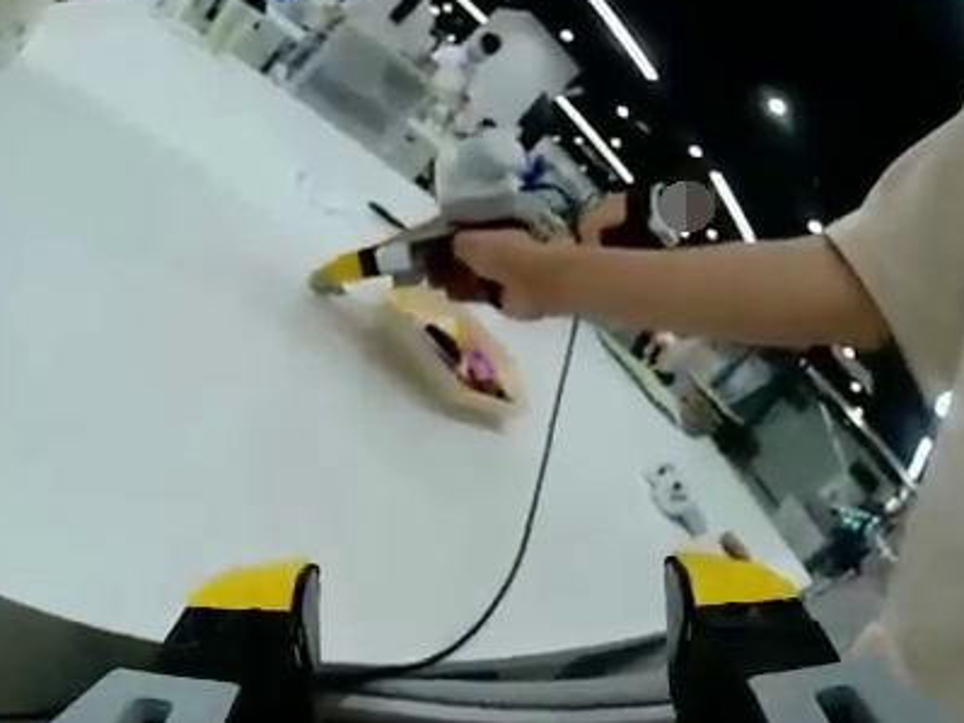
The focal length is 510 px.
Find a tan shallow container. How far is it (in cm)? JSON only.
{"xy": [455, 397], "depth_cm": 47.4}
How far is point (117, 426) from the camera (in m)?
0.199
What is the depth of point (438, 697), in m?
0.182
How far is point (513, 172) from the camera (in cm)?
39.9
